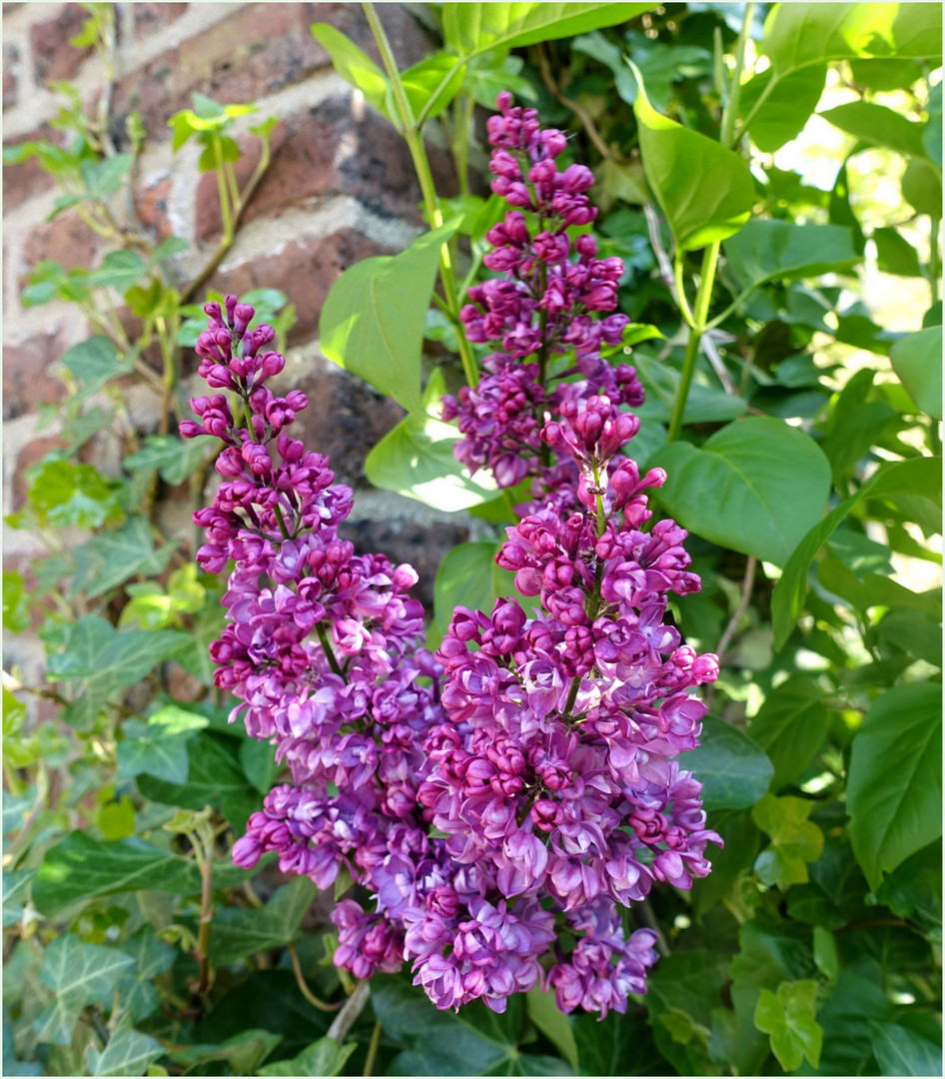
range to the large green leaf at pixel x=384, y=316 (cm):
32.1
